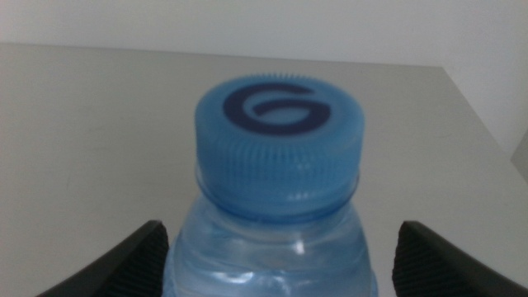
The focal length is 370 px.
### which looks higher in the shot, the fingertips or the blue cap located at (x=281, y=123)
The blue cap located at (x=281, y=123).

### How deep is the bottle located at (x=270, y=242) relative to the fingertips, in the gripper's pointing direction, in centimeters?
11.1 centimeters.

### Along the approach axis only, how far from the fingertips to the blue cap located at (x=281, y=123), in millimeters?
243 millimeters.

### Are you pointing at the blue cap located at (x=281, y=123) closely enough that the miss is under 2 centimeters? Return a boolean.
False

